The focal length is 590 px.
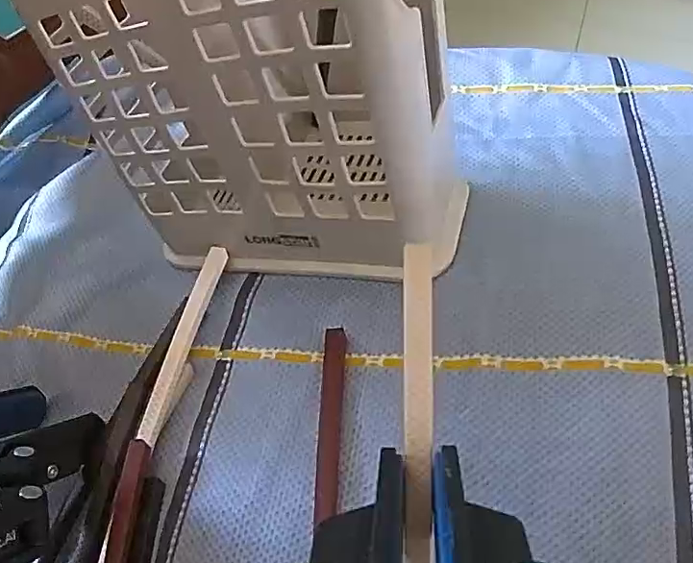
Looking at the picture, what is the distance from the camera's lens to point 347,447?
0.638ft

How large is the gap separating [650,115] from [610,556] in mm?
211

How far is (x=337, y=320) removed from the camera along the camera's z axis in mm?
231

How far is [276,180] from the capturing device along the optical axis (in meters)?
0.21

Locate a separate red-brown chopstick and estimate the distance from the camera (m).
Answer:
(333,423), 0.199 m

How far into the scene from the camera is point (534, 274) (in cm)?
22.1

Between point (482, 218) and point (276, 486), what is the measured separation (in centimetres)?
13.7

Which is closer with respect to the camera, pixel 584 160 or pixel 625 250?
pixel 625 250

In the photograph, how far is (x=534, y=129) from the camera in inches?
10.66

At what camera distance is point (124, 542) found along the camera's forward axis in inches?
7.03

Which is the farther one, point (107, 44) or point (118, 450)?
point (118, 450)

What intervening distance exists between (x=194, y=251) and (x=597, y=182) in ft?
0.60

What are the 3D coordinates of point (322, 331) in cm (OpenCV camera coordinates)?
(-0.9, 1.9, 22.9)

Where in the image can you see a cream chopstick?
(419, 348)

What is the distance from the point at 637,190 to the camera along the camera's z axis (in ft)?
0.77

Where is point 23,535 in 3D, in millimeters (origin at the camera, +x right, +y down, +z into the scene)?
(-95, 70, 141)

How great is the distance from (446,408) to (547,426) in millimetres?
35

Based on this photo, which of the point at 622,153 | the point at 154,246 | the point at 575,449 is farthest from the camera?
the point at 154,246

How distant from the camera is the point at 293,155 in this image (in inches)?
7.84

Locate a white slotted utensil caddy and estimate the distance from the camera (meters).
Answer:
(258, 77), 0.175 meters
